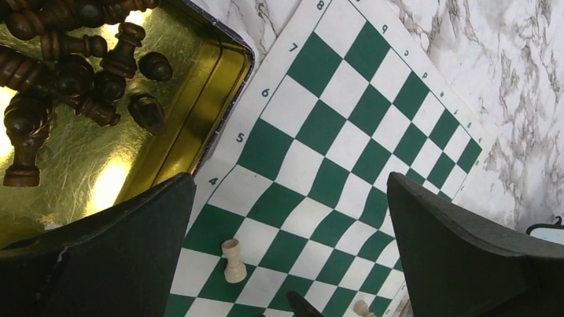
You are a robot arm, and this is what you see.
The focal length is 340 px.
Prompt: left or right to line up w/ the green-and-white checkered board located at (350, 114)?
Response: right

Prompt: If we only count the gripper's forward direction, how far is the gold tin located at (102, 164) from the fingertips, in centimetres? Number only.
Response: 3.4

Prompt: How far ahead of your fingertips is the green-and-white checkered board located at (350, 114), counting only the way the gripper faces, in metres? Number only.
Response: 0.120

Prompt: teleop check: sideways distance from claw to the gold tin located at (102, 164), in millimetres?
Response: left: 111

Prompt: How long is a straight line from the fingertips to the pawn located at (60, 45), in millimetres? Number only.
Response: 125

